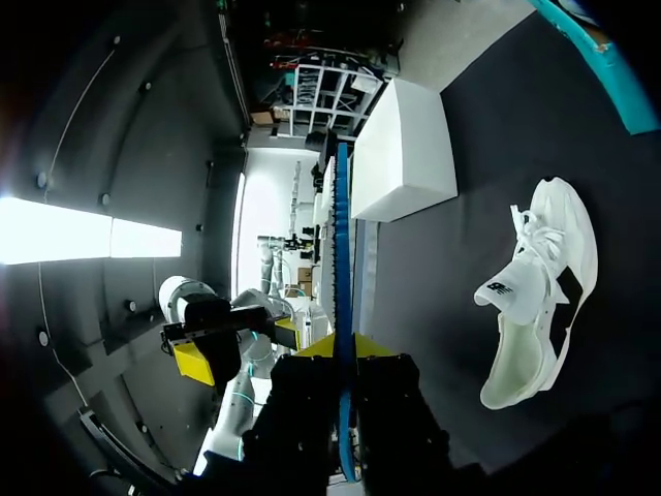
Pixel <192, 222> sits 3.63 metres from the camera.
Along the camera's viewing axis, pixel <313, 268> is 4.44 metres out.
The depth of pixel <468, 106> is 0.34 metres.
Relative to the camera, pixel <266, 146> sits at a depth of 4.32 metres.
